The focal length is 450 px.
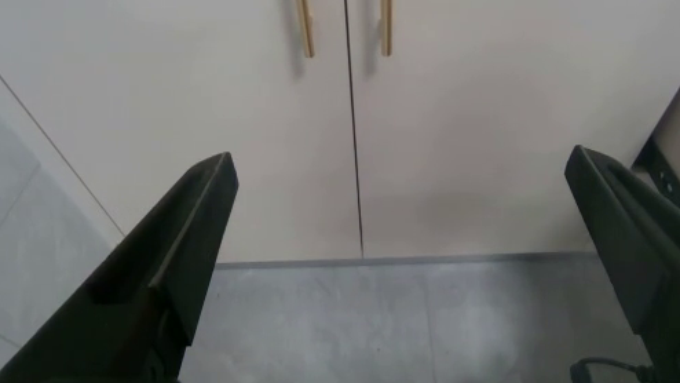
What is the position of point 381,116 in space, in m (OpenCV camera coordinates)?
(0.051, -0.092, 0.547)

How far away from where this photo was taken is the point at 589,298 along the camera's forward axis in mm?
849

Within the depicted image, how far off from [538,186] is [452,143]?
178mm

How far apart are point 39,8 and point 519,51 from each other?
0.480m

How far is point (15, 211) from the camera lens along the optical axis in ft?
1.946

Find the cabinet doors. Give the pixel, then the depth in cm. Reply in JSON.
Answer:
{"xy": [482, 70], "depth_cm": 49.5}

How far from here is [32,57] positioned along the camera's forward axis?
0.478 metres

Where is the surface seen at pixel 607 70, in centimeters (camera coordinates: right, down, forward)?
(30.9, -14.0, 49.7)

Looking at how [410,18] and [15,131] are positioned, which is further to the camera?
[15,131]

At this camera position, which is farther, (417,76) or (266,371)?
(266,371)

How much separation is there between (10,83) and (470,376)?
0.775 metres

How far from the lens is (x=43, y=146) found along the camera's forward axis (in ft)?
1.902

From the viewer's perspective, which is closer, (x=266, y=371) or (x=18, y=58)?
(x=18, y=58)

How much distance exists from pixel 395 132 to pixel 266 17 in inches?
8.39

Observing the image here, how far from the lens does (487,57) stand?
1.575 ft

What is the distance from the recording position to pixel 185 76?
1.634 ft

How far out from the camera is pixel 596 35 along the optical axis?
459mm

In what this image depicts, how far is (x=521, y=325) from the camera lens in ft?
2.701
